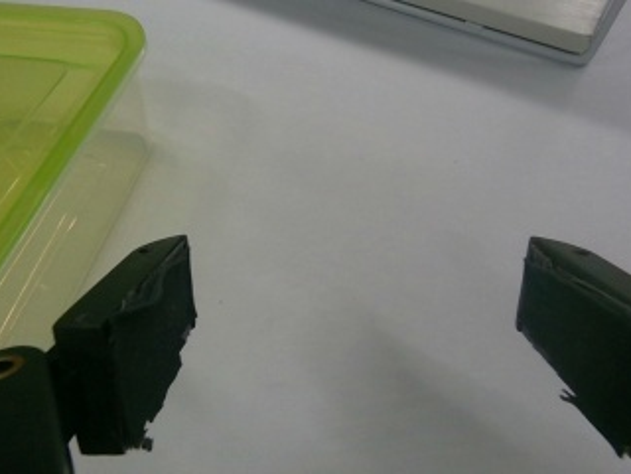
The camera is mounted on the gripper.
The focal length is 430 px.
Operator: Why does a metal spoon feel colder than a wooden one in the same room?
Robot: Metal conducts heat away from your hand faster than wood does.
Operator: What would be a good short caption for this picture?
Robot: Open gripper over a white surface
Operator: depth of the spot seen at [2, 149]
Answer in cm. Digits only.
Robot: 19.4
Operator: Which is the closer of the two, pixel [344, 245] or pixel [576, 36]?
Robot: pixel [344, 245]
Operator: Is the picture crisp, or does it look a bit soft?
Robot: It looks a bit soft and grainy, with muted lighting.
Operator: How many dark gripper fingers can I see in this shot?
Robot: Two
